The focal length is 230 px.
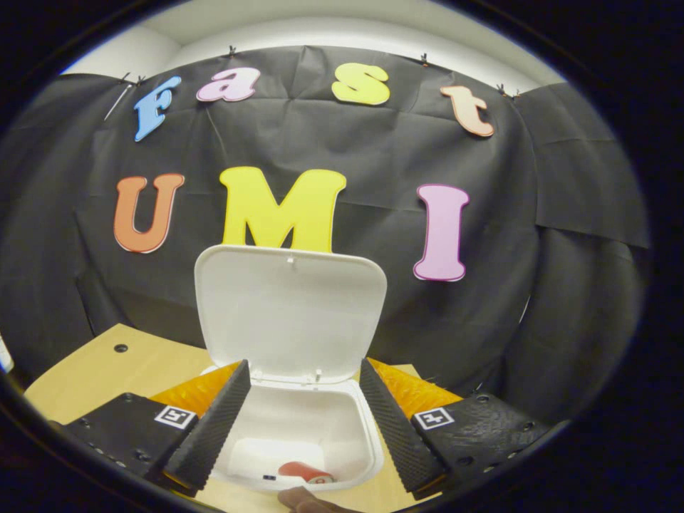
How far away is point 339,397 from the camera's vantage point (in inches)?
9.79

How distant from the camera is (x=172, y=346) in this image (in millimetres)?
558

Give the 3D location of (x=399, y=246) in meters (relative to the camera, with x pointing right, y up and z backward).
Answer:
(0.159, 0.031, -0.615)

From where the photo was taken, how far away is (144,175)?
1.663 ft

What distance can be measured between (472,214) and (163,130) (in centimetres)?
108.4

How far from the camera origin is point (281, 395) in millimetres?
241

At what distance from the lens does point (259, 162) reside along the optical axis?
22.30 inches

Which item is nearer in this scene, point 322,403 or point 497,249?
point 322,403

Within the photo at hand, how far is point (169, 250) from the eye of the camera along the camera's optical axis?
56.2 centimetres

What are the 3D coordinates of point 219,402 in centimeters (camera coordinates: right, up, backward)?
(-5.5, -8.0, -7.5)

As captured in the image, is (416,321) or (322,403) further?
(416,321)

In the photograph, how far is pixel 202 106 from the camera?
19.91 inches

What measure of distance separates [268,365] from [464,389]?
0.92 meters

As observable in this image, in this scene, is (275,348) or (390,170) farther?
(390,170)

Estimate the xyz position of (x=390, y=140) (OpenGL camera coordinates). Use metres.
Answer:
(0.159, 0.391, -0.589)

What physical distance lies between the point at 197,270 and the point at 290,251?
96 mm

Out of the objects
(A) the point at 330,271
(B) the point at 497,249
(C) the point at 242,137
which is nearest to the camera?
(A) the point at 330,271

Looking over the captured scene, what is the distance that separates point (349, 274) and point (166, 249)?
0.66 meters

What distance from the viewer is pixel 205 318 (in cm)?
20.6

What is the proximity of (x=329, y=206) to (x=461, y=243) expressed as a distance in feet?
1.31

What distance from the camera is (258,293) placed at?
0.21m

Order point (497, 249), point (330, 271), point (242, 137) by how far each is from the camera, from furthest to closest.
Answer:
point (497, 249) > point (242, 137) > point (330, 271)

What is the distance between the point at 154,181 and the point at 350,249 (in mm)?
693
